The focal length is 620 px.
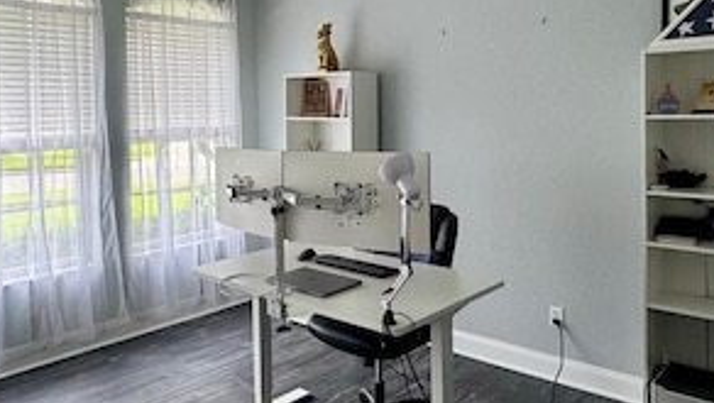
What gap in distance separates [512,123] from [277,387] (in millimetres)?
1822

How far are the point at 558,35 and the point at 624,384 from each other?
5.57ft

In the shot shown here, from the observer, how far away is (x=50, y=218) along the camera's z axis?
337 cm

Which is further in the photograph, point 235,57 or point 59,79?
point 235,57

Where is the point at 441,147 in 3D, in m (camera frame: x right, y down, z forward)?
(0.48, -0.33, 3.63)

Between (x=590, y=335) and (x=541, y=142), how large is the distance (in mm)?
970

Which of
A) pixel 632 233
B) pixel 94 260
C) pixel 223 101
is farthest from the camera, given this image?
pixel 223 101

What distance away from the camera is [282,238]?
2253mm

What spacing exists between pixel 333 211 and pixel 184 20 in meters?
2.39

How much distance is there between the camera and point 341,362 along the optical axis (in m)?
3.46

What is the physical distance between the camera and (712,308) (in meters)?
2.65

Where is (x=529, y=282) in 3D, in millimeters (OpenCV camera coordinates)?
(893, 399, 3398)

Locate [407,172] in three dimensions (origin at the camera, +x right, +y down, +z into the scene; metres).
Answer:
(0.16, -0.11, 2.06)

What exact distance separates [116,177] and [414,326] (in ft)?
7.92

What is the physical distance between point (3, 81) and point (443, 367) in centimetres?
262

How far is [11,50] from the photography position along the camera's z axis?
3.11 metres

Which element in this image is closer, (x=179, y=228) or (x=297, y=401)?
(x=297, y=401)

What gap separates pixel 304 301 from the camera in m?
2.23

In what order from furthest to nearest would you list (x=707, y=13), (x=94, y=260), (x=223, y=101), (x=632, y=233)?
(x=223, y=101) > (x=94, y=260) > (x=632, y=233) > (x=707, y=13)

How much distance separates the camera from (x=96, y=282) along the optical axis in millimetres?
3621

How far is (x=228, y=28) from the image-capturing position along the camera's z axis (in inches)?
166

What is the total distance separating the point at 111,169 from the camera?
3.63 metres

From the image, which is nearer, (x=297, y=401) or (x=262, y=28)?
(x=297, y=401)
